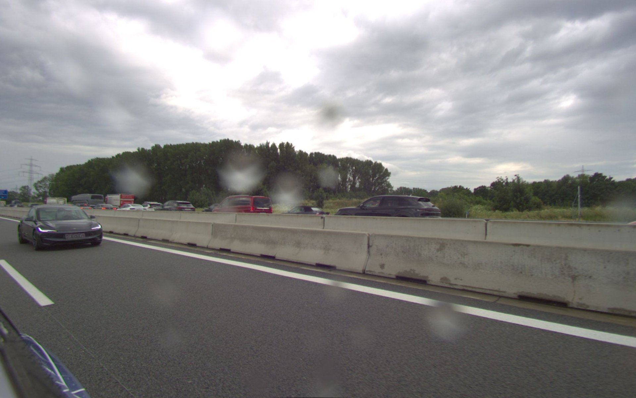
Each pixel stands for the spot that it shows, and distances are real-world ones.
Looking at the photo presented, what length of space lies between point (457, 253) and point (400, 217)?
5644mm

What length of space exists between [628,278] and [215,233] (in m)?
9.64

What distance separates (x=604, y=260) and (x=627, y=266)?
24 cm

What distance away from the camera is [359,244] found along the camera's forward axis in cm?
693

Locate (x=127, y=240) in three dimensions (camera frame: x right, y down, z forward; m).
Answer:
(-7.33, 1.66, 13.07)

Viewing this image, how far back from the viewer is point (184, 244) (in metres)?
11.7

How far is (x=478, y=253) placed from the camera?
214 inches

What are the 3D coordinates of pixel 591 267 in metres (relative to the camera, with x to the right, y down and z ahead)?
(3.83, 0.93, 4.55)

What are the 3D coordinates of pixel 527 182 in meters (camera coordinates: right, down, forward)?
(31.22, -2.18, 48.08)

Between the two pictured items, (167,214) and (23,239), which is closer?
(23,239)

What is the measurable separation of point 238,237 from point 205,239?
184 cm

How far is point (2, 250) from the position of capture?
11.0 m

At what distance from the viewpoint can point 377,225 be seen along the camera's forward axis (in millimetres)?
11722

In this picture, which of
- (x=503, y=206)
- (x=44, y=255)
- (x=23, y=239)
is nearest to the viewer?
(x=44, y=255)

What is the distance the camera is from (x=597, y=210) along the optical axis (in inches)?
1297

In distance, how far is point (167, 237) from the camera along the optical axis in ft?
41.5

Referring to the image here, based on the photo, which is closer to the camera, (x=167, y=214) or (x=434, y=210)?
(x=434, y=210)

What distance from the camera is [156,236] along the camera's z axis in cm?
1324

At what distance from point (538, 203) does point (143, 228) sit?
54977 millimetres

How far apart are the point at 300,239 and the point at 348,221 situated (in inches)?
189

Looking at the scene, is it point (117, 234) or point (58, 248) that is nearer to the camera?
point (58, 248)

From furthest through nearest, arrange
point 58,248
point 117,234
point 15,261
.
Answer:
point 117,234 > point 58,248 > point 15,261

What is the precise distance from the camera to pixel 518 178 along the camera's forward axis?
4681cm
